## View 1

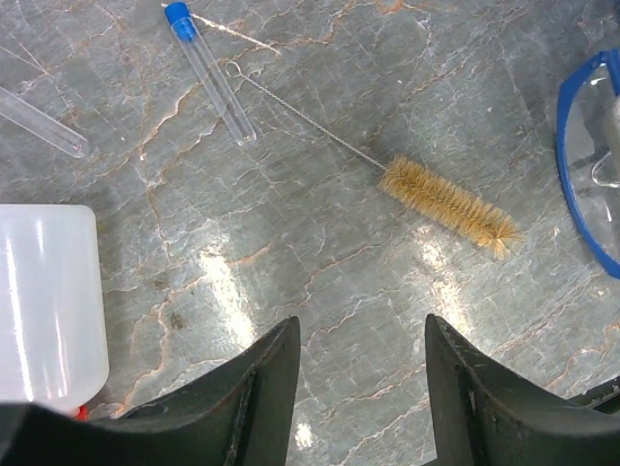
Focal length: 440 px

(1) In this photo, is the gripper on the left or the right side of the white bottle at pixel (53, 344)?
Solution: Right
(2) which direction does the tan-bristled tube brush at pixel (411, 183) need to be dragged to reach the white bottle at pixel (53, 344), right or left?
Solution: Left
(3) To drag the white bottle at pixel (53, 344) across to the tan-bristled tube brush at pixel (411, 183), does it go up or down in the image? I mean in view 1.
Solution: Up
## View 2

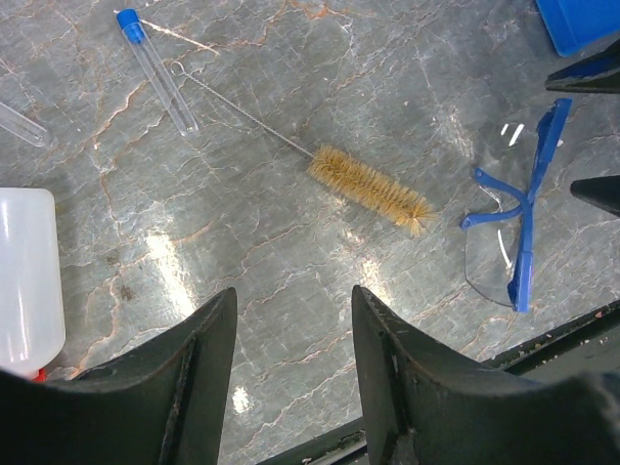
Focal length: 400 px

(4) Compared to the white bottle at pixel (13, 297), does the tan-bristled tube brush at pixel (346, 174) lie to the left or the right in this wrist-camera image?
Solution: Right
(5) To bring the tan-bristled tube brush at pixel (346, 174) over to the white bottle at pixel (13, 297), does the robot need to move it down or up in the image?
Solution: Down
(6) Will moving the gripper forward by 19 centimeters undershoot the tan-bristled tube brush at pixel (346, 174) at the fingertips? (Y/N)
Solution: N
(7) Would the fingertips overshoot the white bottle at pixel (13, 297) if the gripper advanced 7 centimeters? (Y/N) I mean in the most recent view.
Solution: Y
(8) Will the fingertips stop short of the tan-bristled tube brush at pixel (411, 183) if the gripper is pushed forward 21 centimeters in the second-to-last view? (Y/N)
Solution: N
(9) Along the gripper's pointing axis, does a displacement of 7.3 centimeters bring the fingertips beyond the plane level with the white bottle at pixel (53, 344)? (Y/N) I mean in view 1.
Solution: Y
